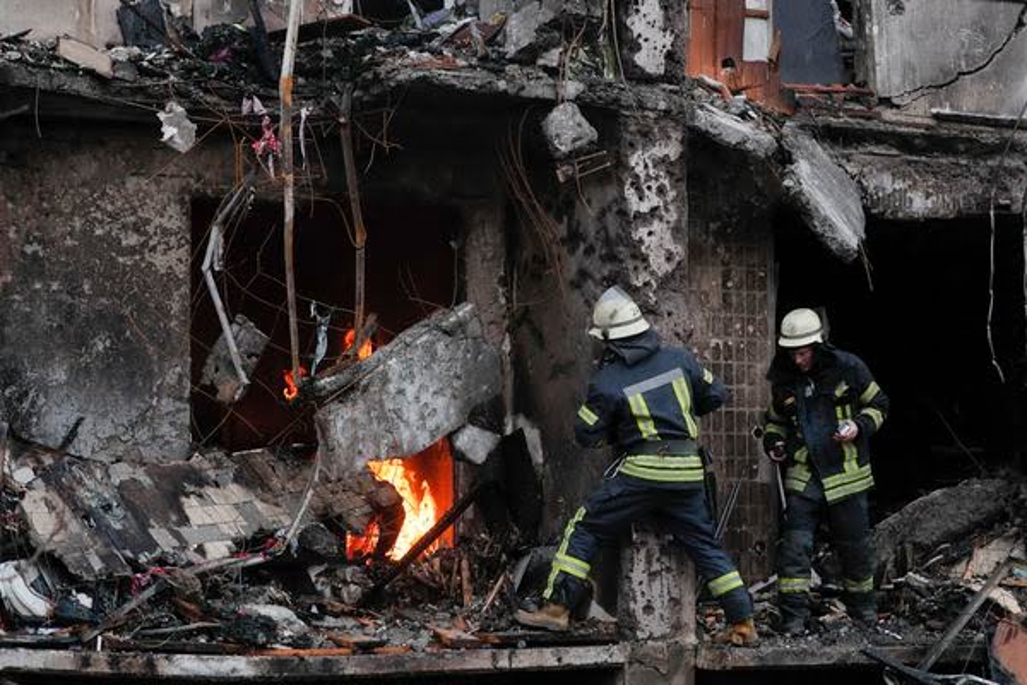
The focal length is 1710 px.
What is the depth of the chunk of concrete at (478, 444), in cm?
1075.8
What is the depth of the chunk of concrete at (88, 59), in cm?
960.9
